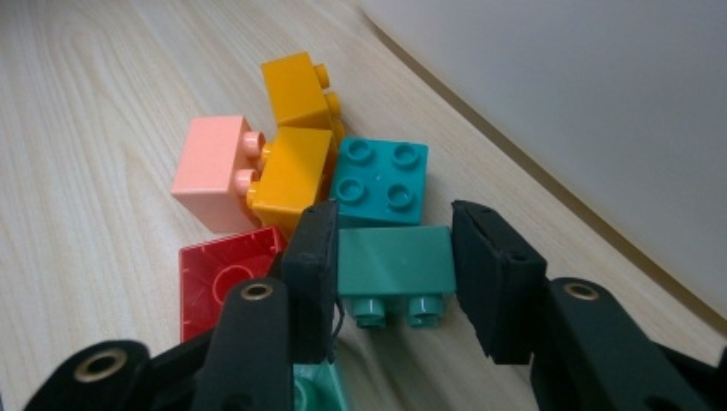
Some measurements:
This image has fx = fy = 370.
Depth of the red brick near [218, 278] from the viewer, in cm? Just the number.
11.2
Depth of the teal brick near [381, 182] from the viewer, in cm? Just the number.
12.6
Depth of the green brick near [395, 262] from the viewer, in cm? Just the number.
8.6
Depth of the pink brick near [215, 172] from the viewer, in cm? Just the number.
11.9
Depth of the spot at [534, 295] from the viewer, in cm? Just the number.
6.9
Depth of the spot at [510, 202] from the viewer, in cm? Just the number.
14.0
